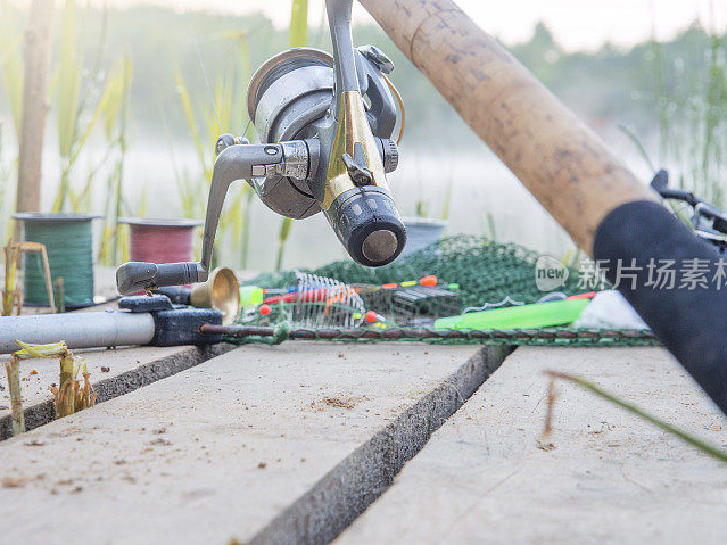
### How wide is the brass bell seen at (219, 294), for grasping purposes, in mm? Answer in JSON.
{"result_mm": 36}

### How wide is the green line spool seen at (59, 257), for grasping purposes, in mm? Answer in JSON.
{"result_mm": 60}

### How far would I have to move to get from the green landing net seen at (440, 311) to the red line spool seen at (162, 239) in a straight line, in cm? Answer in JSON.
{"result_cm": 25.6}

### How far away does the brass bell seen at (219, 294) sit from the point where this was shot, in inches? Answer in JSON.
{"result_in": 40.6}

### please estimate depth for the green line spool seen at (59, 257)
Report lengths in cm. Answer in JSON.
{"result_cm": 108.9}

